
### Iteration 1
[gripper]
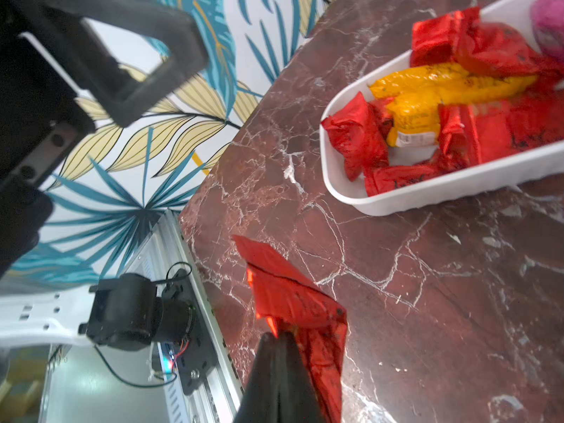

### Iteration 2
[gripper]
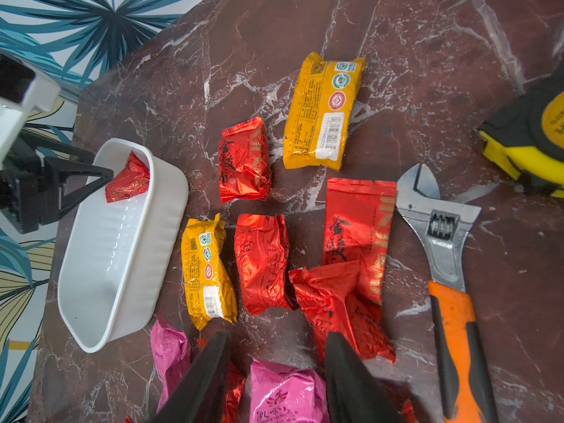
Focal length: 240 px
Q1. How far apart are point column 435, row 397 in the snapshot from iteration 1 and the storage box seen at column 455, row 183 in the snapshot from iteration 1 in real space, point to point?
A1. ~172 mm

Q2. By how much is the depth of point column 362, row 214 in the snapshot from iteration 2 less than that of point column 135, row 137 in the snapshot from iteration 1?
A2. 318 mm


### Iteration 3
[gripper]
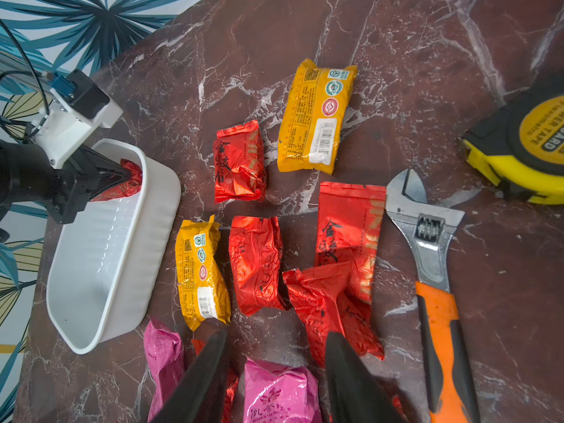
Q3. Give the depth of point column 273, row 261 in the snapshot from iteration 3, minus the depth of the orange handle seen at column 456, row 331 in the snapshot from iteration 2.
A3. 57 mm

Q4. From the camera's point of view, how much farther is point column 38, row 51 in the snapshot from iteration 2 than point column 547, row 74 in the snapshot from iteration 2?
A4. ~337 mm

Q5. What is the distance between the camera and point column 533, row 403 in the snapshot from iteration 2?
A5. ~152 mm

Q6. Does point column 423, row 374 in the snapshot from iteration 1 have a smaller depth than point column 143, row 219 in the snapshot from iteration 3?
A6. yes

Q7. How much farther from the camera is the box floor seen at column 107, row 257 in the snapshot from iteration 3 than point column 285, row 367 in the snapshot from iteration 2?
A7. 204 mm

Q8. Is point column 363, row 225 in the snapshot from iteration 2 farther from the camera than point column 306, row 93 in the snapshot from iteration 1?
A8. no

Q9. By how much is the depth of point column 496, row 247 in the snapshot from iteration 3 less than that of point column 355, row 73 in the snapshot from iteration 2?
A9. 30 mm

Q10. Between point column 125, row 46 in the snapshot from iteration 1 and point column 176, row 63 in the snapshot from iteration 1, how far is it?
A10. ~479 mm

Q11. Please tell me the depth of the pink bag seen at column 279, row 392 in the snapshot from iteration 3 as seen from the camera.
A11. ~177 mm

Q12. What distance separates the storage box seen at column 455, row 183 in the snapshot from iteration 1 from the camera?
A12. ~211 mm

